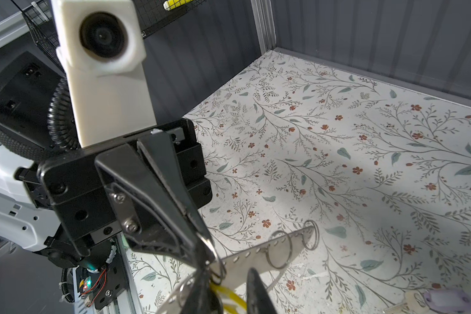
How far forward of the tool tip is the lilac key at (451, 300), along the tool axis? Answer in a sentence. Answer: I'd say 107 mm.
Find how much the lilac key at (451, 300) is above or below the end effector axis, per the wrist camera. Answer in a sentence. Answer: Moving 180 mm down aligns it.
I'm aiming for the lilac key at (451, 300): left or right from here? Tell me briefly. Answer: From what I can see, right.
